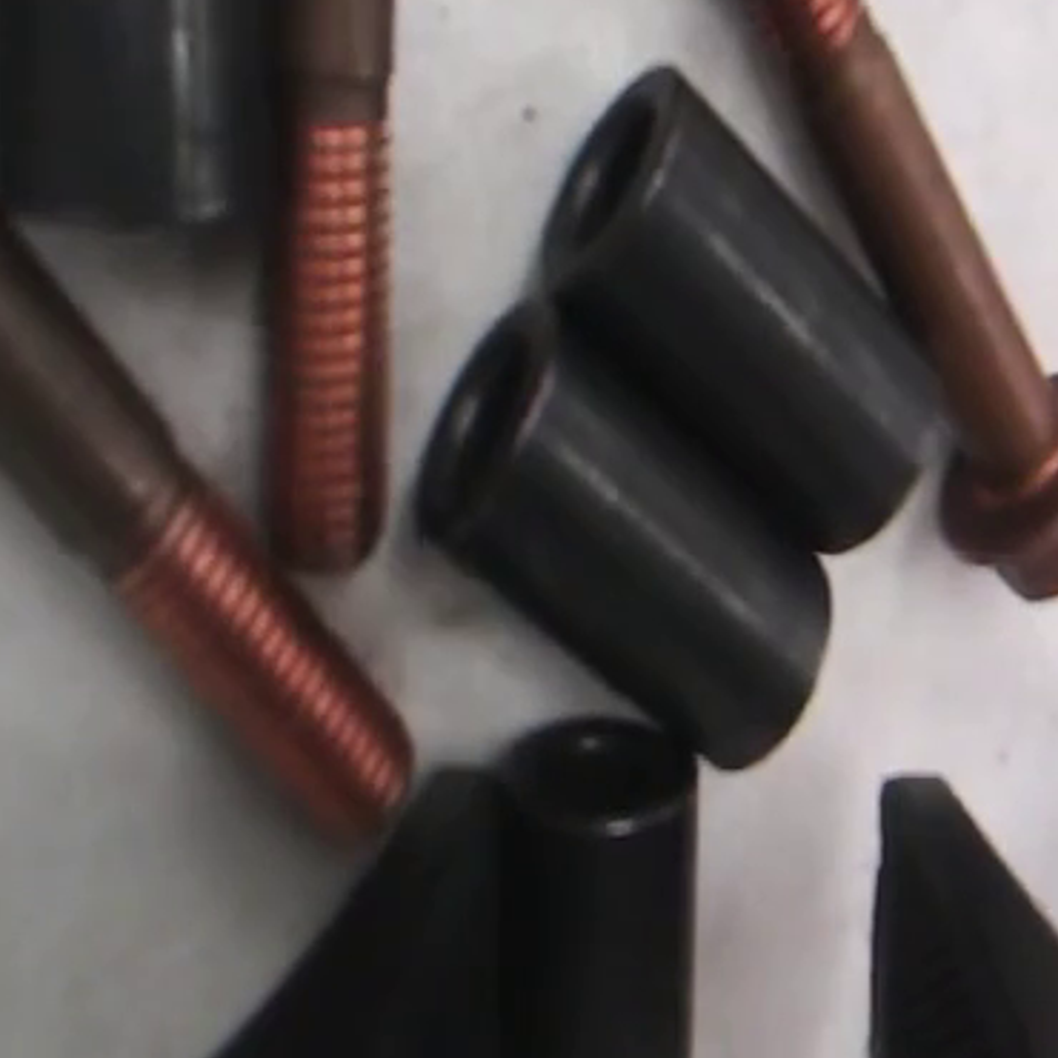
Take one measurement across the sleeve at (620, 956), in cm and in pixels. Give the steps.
True size ≈ 1.5 cm
Edge pixels: (498, 955), (690, 958)
Size in pixels = √((690 − 498)² + (958 − 955)²) = 192 px
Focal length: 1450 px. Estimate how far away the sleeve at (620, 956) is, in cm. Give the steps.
Depth = focal length × true size / size in pixels = 1450 × 1.5 / 192 = 11.3 cm
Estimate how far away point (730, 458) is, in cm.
11.4
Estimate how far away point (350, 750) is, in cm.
10.7
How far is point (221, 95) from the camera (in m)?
0.09
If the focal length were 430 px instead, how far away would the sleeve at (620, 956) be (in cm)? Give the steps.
Depth = focal length × true size / size in pixels = 430 × 1.5 / 192 = 3.4 cm
